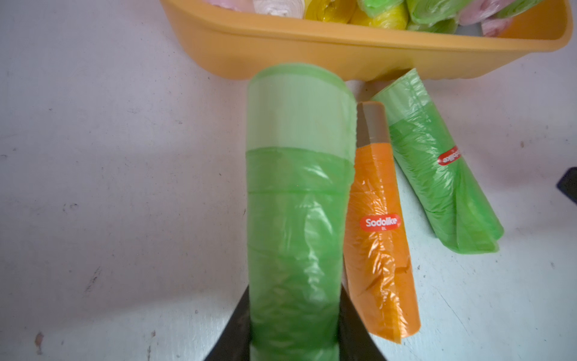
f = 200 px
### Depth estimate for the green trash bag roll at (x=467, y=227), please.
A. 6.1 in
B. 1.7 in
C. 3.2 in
A

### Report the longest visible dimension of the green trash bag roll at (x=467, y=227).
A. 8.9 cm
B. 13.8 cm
B

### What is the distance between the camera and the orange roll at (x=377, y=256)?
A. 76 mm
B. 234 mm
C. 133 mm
C

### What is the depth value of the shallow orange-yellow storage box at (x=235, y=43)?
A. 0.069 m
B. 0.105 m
B

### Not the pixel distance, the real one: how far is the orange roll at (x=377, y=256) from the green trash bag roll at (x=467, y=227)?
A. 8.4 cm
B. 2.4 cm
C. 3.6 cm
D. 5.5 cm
A

